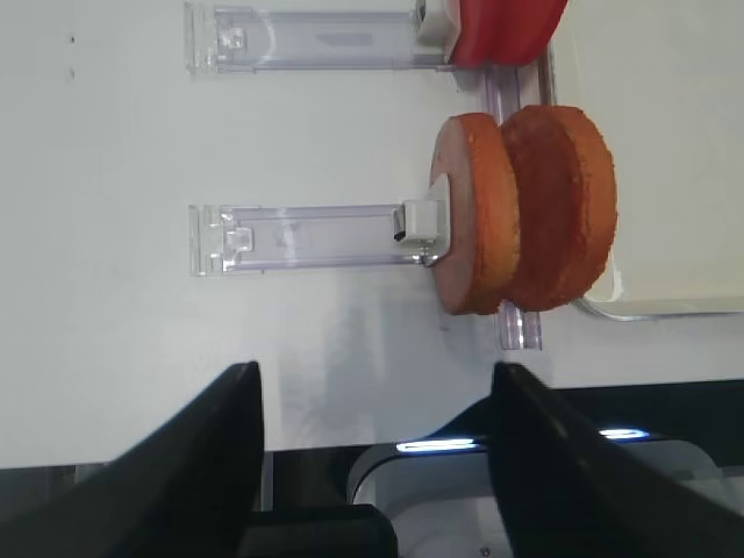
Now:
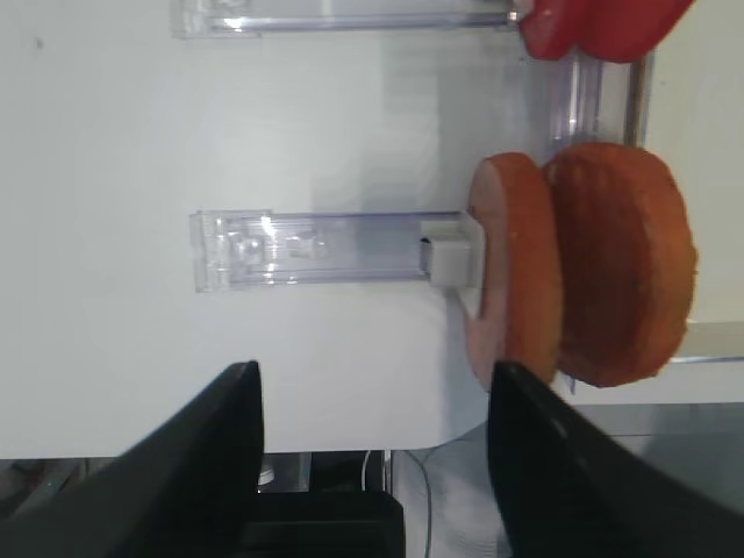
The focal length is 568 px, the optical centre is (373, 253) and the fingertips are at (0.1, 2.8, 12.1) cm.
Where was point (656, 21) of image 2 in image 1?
[546, 16]
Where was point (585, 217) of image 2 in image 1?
[529, 163]
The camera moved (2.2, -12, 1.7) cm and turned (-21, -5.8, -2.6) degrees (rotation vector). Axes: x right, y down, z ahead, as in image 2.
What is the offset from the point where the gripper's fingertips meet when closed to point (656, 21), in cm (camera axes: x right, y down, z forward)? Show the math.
Match in image 1: (546, 16)
Lens distortion: small
Corrected for the turn = (546, 16) rotated by (21, 5.8, 2.6) degrees = (691, -296)
Disparity in y = -296 - 21 = -317 px
Pixels from centre = -296 - 253 = -549 px
Depth = (focal length · move down - pixels from centre · move ahead) / disparity = (568 · (-12) - (-549) · 1.7) / (-317) = (-6816 - (-933.3)) / (-317) = -5882.7 / (-317) = 18.6 cm
Right of the camera = (x - centre x) · depth / focal length = (656 - 373) · 18.6 / 568 = 9.3 cm
Down from the camera = (y - centre y) · depth / focal length = (21 - 253) · 18.6 / 568 = -7.6 cm
Offset = (right, down, depth) - fingertips = (9.3, -7.6, 18.6) - (0.1, 2.8, 12.1) = (9.2, -10.4, 6.5) cm
Between the fingers? no
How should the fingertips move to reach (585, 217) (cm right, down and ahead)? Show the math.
Match in image 1: (529, 163)
Lens distortion: small
Corrected for the turn = (529, 163) rotated by (21, 5.8, 2.6) degrees = (631, -73)
Disparity in y = -73 - 217 = -290 px
Pixels from centre = -73 - 253 = -326 px
Depth = (focal length · move down - pixels from centre · move ahead) / disparity = (568 · (-12) - (-326) · 1.7) / (-290) = (-6816 - (-554.2)) / (-290) = -6261.8 / (-290) = 21.6 cm
Right of the camera = (x - centre x) · depth / focal length = (585 - 373) · 21.6 / 568 = 8.1 cm
Down from the camera = (y - centre y) · depth / focal length = (217 - 253) · 21.6 / 568 = -1.4 cm
Offset = (right, down, depth) - fingertips = (8.1, -1.4, 21.6) - (0.1, 2.8, 12.1) = (8.0, -4.2, 9.5) cm
Between the fingers? no
